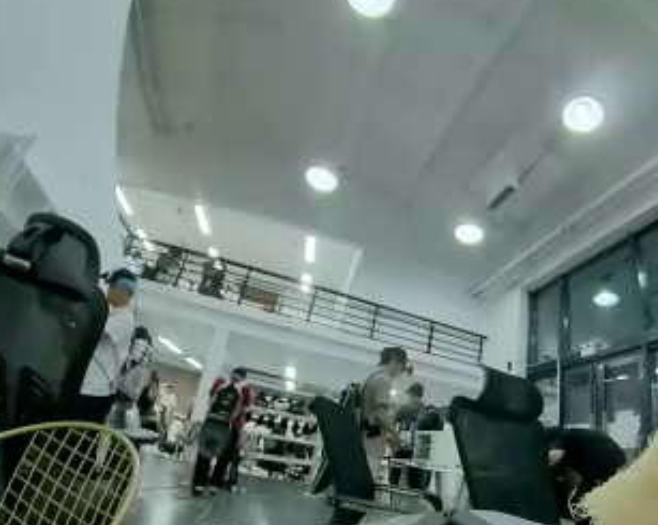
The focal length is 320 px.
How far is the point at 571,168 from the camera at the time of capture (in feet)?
12.889

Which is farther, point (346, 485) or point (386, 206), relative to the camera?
point (386, 206)

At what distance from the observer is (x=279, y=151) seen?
18.881 ft

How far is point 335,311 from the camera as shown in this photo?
561.7 centimetres

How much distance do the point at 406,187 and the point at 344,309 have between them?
2336 millimetres

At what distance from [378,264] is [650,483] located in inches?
234.78

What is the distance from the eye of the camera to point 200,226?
6.040 meters

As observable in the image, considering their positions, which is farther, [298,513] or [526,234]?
[526,234]

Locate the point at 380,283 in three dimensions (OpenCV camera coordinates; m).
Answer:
(0.903, 0.371, 5.876)

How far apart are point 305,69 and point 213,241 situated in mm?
3101

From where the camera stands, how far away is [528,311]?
16.216 ft

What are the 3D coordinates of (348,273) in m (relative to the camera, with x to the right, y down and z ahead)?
(0.335, 0.186, 5.976)

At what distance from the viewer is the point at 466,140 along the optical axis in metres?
4.516

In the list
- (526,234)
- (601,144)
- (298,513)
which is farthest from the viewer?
(526,234)

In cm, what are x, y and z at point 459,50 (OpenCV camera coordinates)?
(140.1, -276.1, 371.8)

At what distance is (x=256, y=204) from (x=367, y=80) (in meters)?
2.722

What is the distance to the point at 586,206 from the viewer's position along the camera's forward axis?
12.497 ft

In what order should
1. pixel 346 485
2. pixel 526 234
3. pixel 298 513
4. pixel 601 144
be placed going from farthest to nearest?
1. pixel 526 234
2. pixel 601 144
3. pixel 298 513
4. pixel 346 485

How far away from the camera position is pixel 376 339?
521.4 centimetres

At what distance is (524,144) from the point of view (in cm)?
396.6

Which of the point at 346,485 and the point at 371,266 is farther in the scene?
the point at 371,266

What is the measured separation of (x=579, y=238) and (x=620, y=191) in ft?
3.263

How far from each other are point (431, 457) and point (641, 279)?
3775 mm
